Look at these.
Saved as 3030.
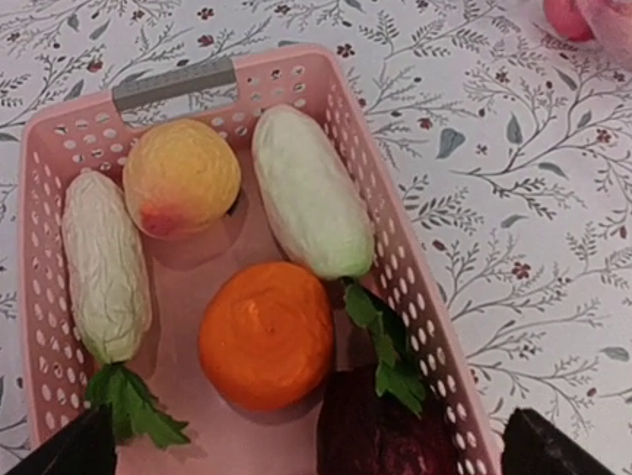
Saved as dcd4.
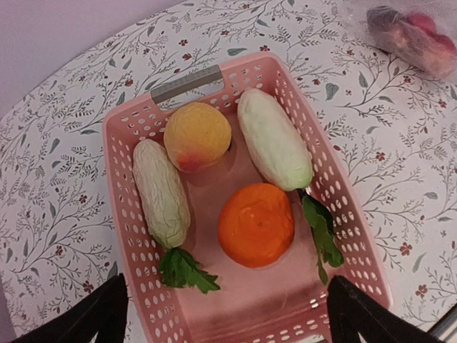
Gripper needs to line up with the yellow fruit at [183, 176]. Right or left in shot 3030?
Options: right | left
left
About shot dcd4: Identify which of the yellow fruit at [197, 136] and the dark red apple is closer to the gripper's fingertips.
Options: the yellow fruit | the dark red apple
the yellow fruit
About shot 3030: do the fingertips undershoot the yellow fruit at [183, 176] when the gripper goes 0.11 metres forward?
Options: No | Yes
Yes
